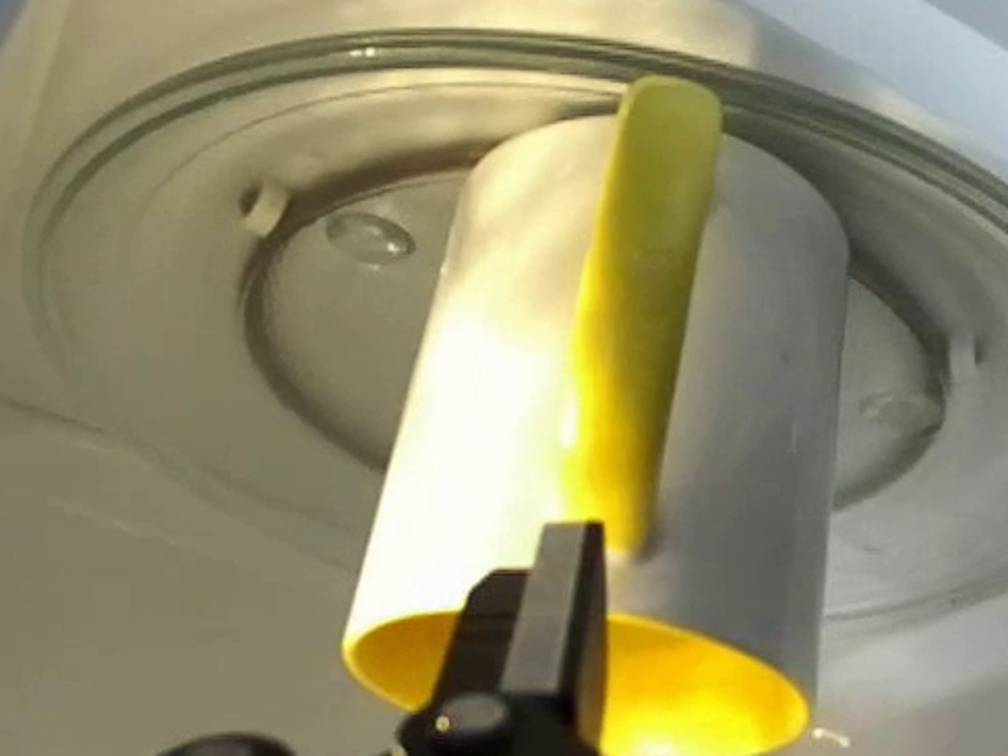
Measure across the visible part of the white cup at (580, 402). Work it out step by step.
Real span ≈ 7.7 cm
Edge pixels: (415, 360), (832, 468)
Apparent span = √((832 - 415)² + (468 - 360)²) = 431 px
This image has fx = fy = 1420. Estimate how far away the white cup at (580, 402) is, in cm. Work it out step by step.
Depth = focal length · real span / apparent span = 1420 · 7.7 / 431 = 25.4 cm
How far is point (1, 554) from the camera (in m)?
0.431
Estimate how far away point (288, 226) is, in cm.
31.2
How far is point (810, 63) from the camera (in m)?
0.255
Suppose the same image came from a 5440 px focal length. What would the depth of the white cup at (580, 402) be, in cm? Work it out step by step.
Depth = focal length · real span / apparent span = 5440 · 7.7 / 431 = 97.2 cm
